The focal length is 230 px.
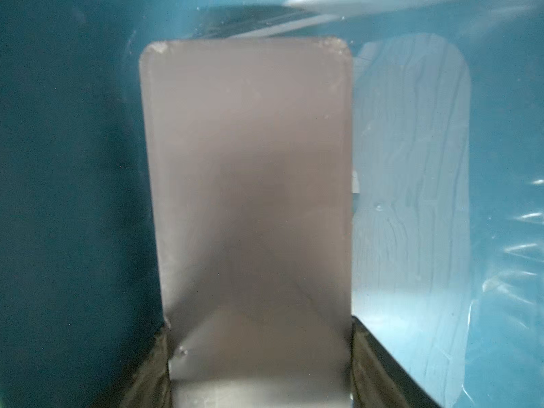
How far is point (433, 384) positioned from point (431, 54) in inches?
6.13

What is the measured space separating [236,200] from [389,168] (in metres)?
0.075

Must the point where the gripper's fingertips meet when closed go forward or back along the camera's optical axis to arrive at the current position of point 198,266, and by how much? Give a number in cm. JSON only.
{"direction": "back", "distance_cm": 2.0}

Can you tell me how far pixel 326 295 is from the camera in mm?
80

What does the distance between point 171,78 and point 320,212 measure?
0.062m

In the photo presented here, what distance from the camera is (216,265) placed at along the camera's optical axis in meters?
0.077

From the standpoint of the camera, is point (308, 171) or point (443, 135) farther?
point (443, 135)

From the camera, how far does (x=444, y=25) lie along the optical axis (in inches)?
3.83

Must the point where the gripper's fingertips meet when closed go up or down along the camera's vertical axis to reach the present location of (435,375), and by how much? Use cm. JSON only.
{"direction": "down", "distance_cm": 3.7}

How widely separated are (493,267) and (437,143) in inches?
2.58

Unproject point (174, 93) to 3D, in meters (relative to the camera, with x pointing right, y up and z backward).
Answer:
(-0.031, 0.032, -0.070)

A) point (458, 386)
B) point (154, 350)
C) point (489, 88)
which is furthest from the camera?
point (458, 386)

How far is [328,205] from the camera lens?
76 millimetres

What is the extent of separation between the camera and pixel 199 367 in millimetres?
78

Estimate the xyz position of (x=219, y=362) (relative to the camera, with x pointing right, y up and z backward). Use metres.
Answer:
(-0.018, -0.051, -0.079)

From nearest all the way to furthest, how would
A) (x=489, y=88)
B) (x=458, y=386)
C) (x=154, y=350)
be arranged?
(x=154, y=350), (x=489, y=88), (x=458, y=386)

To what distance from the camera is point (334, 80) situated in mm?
73

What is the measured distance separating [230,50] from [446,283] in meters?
0.139

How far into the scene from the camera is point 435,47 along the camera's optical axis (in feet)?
0.324

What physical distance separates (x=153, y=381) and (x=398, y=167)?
12.0cm

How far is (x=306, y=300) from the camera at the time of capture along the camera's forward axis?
8.0cm

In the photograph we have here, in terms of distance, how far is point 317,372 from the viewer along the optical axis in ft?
0.273

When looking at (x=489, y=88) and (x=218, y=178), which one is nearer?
(x=218, y=178)

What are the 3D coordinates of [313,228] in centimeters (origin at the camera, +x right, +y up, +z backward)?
(1.3, -0.7, -7.7)

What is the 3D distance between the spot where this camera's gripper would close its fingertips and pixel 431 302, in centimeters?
9.0

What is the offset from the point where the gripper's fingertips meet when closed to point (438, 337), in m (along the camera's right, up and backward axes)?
(0.091, -0.017, -0.030)

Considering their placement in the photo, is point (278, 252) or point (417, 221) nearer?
point (278, 252)
